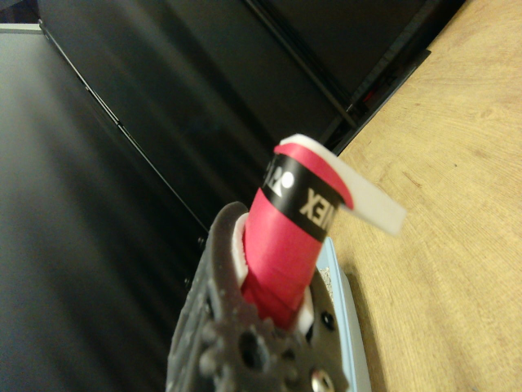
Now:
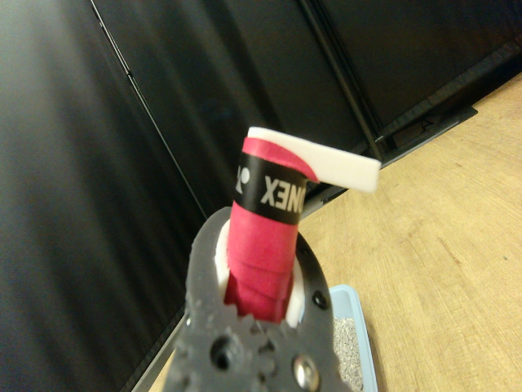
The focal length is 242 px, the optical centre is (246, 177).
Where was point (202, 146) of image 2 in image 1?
[195, 165]
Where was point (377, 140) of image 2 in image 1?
[348, 109]
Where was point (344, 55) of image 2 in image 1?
[293, 45]
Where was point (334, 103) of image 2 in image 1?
[299, 89]
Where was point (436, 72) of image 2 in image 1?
[382, 30]
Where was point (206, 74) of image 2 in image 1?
[179, 102]
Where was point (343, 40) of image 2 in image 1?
[287, 33]
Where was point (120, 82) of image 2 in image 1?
[111, 133]
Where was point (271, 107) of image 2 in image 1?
[244, 111]
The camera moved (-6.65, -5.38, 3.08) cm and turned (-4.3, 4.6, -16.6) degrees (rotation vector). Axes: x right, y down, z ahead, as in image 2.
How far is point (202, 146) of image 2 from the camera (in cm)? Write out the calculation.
Match in image 1: (195, 165)
Lens distortion: small
With the camera's turn undone = (195, 165) rotated by (4.3, -4.6, 16.6) degrees = (182, 129)
Parallax in x = 182 - 202 = -20 px
Pixels from centre = 182 - 246 = -64 px
Depth = (focal length * move right - pixels from centre * move ahead) / parallax = (242 * (-6.65) - (-64) * 3.08) / (-20) = (-1609.3 - (-197.12)) / (-20) = -1412.18 / (-20) = 70.6 cm
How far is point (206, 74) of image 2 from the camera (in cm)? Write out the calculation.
Match in image 1: (179, 102)
Lens distortion: small
With the camera's turn undone = (179, 102) rotated by (4.3, -4.6, 16.6) degrees = (184, 60)
Parallax in x = 184 - 206 = -22 px
Pixels from centre = 184 - 246 = -62 px
Depth = (focal length * move right - pixels from centre * move ahead) / parallax = (242 * (-6.65) - (-62) * 3.08) / (-22) = (-1609.3 - (-190.96)) / (-22) = -1418.34 / (-22) = 64.5 cm
